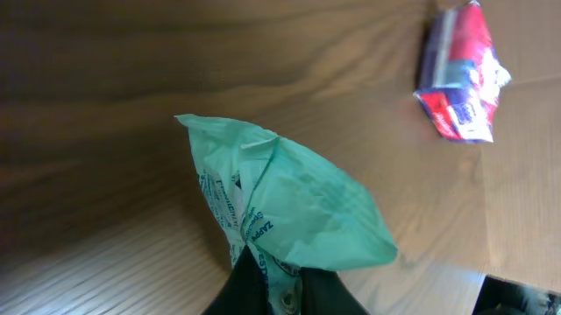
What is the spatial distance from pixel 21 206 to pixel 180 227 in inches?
2.27

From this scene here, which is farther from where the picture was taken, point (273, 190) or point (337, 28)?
point (337, 28)

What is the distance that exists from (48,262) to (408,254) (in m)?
0.317

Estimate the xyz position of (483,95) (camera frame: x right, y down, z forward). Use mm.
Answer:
(238, -70, 327)

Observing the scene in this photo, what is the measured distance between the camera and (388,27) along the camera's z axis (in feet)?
0.947

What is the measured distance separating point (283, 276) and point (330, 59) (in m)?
0.184

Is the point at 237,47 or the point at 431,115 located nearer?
the point at 237,47

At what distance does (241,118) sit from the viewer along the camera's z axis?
0.519 ft

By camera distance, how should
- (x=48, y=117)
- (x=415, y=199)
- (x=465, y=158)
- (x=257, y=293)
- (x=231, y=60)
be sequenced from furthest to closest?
1. (x=465, y=158)
2. (x=415, y=199)
3. (x=231, y=60)
4. (x=48, y=117)
5. (x=257, y=293)

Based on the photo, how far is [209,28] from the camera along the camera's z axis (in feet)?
0.474

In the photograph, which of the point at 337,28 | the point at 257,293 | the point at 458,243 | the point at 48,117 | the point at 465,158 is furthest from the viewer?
the point at 465,158

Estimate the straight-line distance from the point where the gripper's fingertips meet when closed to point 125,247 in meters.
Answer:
0.066

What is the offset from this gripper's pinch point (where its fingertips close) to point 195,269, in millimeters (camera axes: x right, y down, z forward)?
(-40, 20, 43)

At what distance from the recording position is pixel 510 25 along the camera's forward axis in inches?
18.96

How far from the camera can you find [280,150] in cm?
8.1

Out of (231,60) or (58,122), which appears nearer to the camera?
(58,122)

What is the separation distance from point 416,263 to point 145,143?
0.329 meters

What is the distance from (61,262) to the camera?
0.333ft

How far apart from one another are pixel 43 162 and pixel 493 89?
43.2cm

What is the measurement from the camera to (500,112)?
0.525 meters

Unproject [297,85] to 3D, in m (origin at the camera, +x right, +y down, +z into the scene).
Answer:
(0.013, -0.048, 0.191)

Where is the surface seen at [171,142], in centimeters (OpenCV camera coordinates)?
(-4.9, -0.7, 13.0)

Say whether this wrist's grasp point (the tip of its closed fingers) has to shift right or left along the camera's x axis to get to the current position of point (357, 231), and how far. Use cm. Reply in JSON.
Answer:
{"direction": "right", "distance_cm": 2.0}

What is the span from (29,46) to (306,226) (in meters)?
0.110

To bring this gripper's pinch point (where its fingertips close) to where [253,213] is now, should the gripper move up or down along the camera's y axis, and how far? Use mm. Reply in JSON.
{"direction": "up", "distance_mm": 20}

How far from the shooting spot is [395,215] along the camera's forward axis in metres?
0.292

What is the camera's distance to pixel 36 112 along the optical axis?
3.84 inches
